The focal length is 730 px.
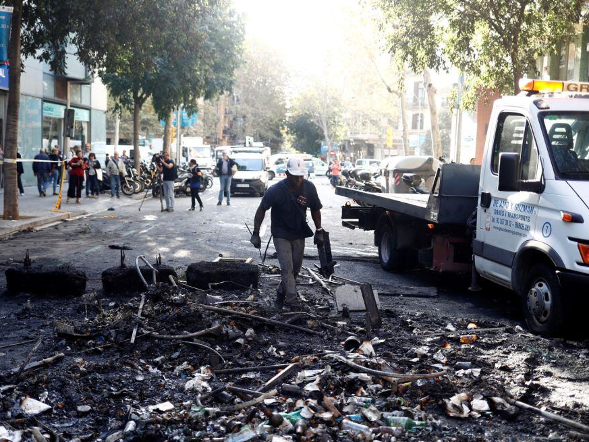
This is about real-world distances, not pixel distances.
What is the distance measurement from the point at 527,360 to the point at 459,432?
1.74 m

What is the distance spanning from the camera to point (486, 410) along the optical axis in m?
5.10

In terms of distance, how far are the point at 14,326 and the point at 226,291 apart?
2557 millimetres

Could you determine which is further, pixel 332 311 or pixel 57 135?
pixel 57 135

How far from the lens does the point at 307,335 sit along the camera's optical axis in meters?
6.98

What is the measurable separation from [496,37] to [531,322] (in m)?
11.6

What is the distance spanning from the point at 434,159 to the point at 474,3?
5.35 meters

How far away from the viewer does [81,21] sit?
57.3ft

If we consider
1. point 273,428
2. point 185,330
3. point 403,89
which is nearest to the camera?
point 273,428

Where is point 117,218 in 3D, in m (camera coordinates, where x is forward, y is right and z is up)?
(19.88, -4.77, 0.07)

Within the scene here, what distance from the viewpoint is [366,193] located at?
39.4ft

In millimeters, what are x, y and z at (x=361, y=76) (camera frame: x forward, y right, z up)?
(48921, 4466, 9653)

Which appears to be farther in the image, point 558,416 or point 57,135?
point 57,135

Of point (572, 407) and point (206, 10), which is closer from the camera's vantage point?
point (572, 407)

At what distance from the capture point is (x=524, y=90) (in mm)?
7882

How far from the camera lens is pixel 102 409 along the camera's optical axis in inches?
197

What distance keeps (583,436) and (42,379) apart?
380 centimetres

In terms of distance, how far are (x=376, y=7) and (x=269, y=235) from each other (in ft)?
21.7

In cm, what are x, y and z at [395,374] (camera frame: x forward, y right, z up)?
(557, 77, -117)

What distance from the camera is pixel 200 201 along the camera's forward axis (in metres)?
22.7

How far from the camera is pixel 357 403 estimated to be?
5.15m

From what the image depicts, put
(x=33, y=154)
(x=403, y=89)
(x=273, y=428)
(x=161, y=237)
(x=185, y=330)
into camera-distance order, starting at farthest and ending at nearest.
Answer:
(x=33, y=154)
(x=403, y=89)
(x=161, y=237)
(x=185, y=330)
(x=273, y=428)

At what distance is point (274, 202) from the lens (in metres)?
8.22
